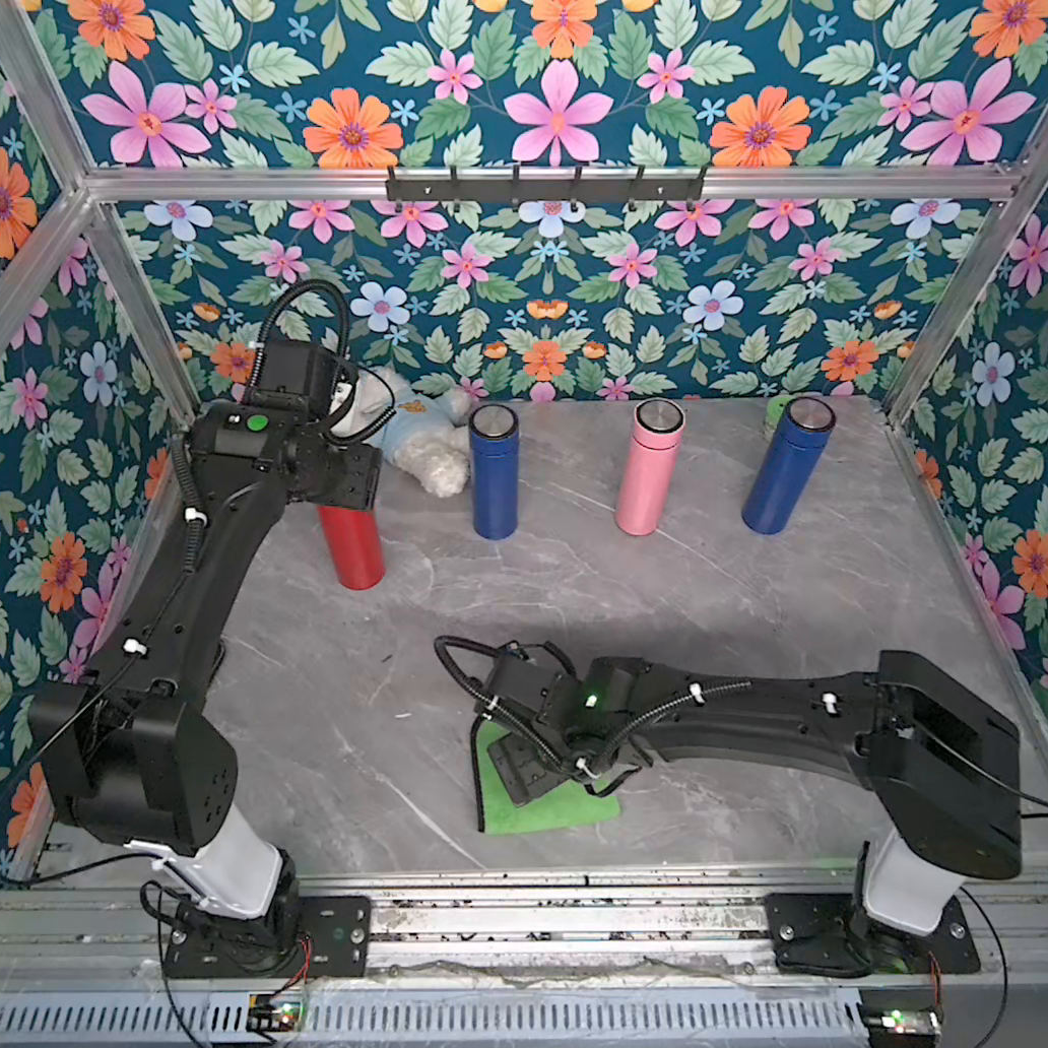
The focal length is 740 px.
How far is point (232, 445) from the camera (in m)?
0.555
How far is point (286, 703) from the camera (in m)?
0.922
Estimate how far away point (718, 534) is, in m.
1.070
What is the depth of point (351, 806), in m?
0.838
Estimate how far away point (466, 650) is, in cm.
74.0
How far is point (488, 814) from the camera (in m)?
0.801
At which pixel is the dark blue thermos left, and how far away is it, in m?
(495, 461), 0.948 m
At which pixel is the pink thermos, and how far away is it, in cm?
(649, 461), 95.0 cm
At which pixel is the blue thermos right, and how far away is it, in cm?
(790, 461), 97.7 cm
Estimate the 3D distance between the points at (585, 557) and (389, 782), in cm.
39.4
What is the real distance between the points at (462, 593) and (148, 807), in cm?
58.1
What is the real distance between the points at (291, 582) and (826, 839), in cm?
72.3
